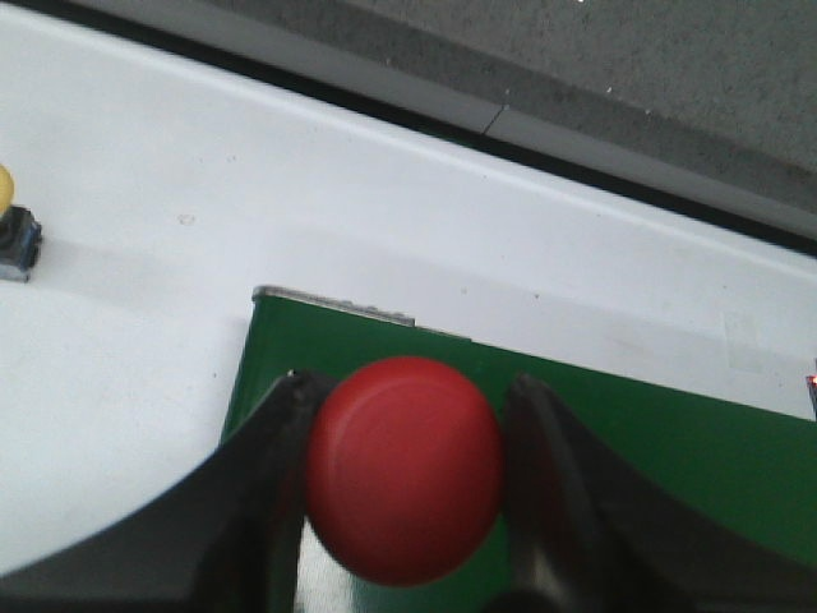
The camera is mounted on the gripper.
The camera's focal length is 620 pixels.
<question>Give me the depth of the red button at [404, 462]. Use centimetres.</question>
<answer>10.8 cm</answer>
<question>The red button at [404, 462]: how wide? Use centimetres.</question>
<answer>3.5 cm</answer>
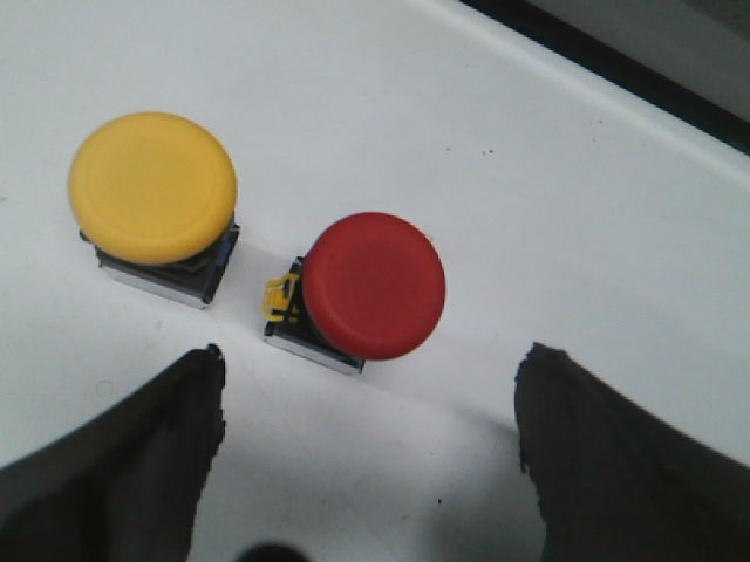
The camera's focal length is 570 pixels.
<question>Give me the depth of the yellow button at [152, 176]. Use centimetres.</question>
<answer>13.9 cm</answer>
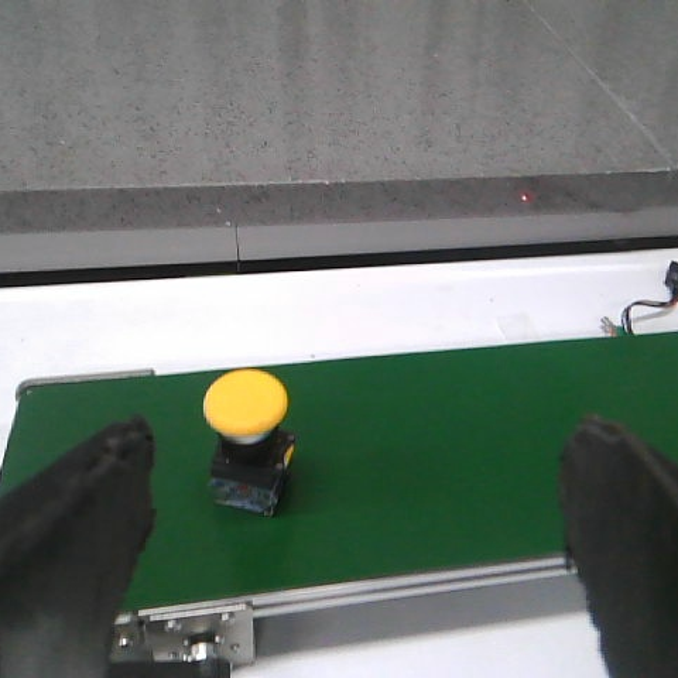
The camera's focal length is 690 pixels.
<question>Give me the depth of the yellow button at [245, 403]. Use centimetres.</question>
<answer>32.4 cm</answer>
